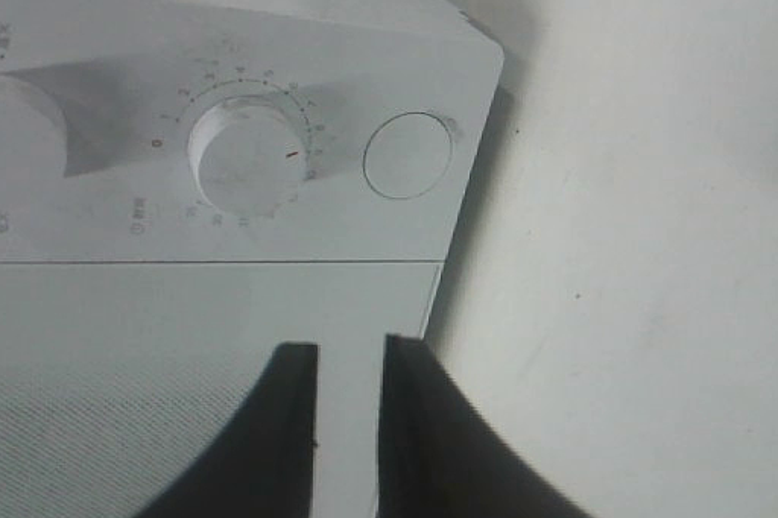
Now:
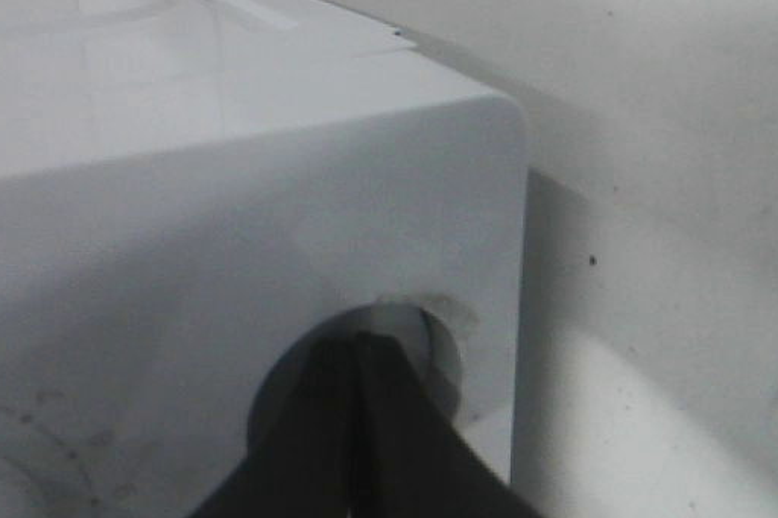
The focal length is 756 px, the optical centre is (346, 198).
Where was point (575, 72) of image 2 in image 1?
[532, 48]
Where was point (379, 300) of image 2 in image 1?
[428, 111]
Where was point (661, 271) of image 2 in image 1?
[542, 135]
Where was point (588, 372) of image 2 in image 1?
[504, 185]
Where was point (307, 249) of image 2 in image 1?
[409, 81]
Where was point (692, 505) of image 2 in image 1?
[529, 234]
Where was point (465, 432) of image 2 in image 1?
[445, 183]
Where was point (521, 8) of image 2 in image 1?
[518, 16]
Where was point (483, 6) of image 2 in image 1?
[503, 11]
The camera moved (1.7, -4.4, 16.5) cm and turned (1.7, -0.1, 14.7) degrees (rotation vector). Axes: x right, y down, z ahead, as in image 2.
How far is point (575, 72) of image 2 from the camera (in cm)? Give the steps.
In image 1: (532, 48)
Lens distortion: small
Without the rotation = (532, 48) rotated by (-1.7, 0.1, -14.7) degrees = (491, 29)
Shift in x = 491 − 575 = -84 px
Pixels from centre = 491 − 346 = 145 px
Depth = (focal length × move right − pixels from centre × move ahead) ÷ shift = (756 × 1.7 − 145 × 16.5) ÷ (-84) = (1285.2 − 2392.5) ÷ (-84) = -1107.3 ÷ (-84) = 13.2 cm
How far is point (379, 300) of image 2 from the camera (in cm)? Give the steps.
In image 1: (428, 111)
Lens distortion: small
Without the rotation = (428, 111) rotated by (-1.7, 0.1, -14.7) degrees = (407, 115)
Shift in y = 115 − 300 = -185 px
Pixels from centre = 115 − 198 = -83 px
Depth = (focal length × move down − pixels from centre × move ahead) ÷ shift = (756 × (-4.4) − (-83) × 16.5) ÷ (-185) = (-3326.4 − (-1369.5)) ÷ (-185) = -1956.9 ÷ (-185) = 10.6 cm
